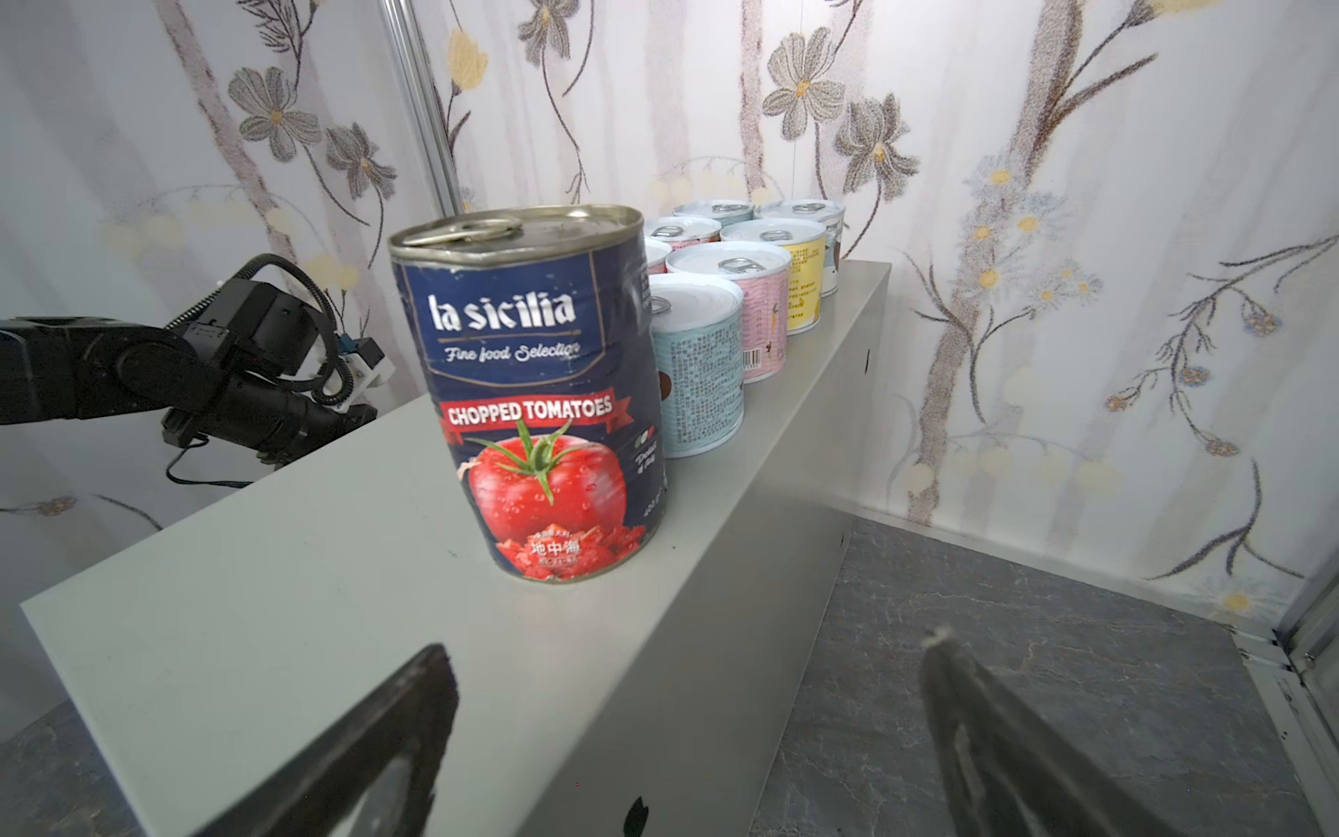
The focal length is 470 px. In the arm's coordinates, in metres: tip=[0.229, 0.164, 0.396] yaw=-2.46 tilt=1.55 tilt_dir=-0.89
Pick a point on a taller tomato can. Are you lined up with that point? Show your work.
Taller tomato can: pixel (523, 286)
Spot straight below the gripper: (694, 787)
Error right in the picture ~ -0.035 m
Error up in the picture ~ 0.057 m
Picture right, in the arm's axes = (cos(yaw), sin(yaw)) = (cos(-2.46), sin(-2.46)) = (-0.777, -0.630)
Picture up, in the arm's axes = (-sin(yaw), cos(yaw)) = (0.630, -0.777)
Move = error right * picture right + error up * picture up = -0.035 * (-0.777, -0.630) + 0.057 * (0.630, -0.777) = (0.063, -0.022) m
Target = tip + move = (0.229, 0.164) + (0.063, -0.022) = (0.292, 0.142) m
Distance to move = sqrt(0.063**2 + (-0.022)**2) = 0.067 m
Lined up (within 0.02 m)? 0.067 >= 0.02, so no
